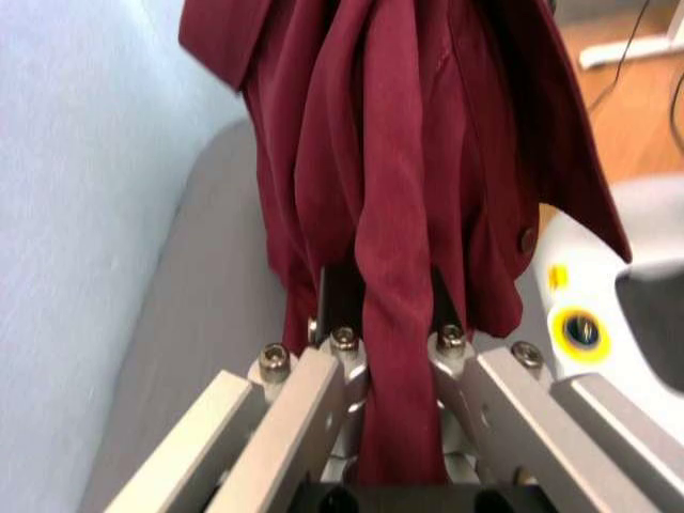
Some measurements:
<question>Please give distance of the wooden floor at (631, 95) from the surface at (202, 167).</question>
<answer>1.268 m</answer>
<question>From where this photo was taken, how far away is the surface at (207, 135)?</question>
<answer>0.796 m</answer>
<question>Kindly provide the distance between the surface at (182, 197) and the surface at (189, 248).</question>
<answer>0.132 m</answer>
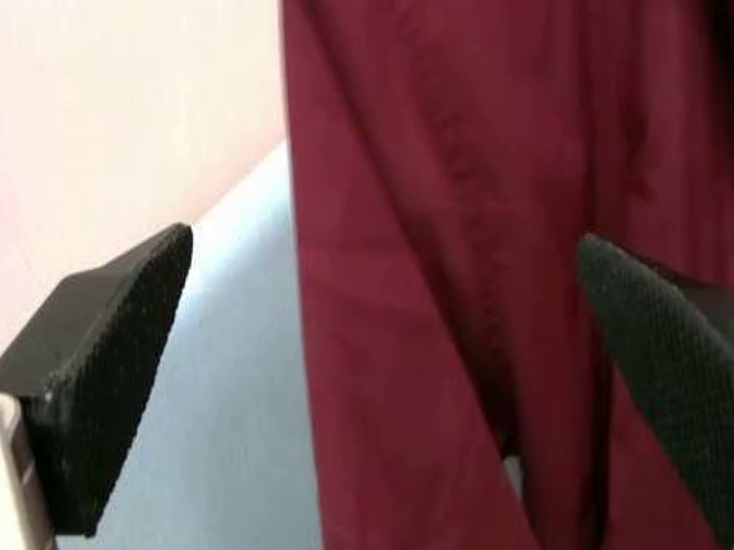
<question>Please give distance of the surface at (220, 143) from the surface at (101, 61).</question>
<answer>0.177 m</answer>
<question>From where this photo was taken, how far away is the surface at (288, 475)?</question>
<answer>0.635 m</answer>
<question>Kindly provide the distance between the surface at (229, 281) and the surface at (198, 389).</question>
<answer>0.102 m</answer>
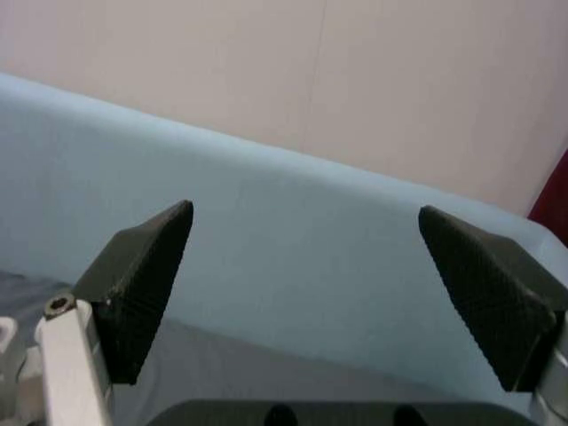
<question>Please give distance of the pale wall at (399, 80) from the surface at (272, 51).</question>
<answer>0.213 m</answer>
<question>From where this photo was taken, how far away is the surface at (545, 196)?</question>
<answer>0.485 m</answer>
<question>Kindly provide the distance between the surface at (150, 32) and the surface at (546, 45).</question>
<answer>0.644 m</answer>
